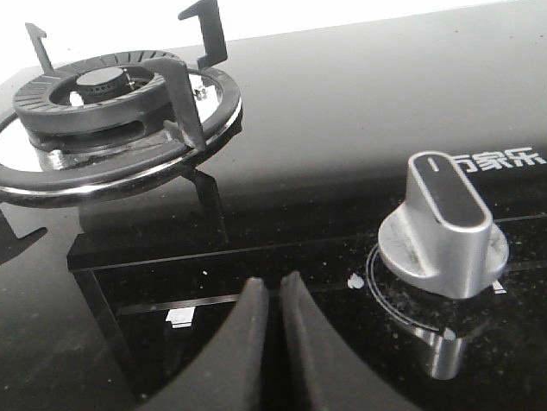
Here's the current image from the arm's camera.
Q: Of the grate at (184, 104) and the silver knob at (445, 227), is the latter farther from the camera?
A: No.
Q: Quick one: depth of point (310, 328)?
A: 3.4 inches.
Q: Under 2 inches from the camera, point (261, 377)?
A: No.
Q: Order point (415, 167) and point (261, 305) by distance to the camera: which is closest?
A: Point (261, 305).
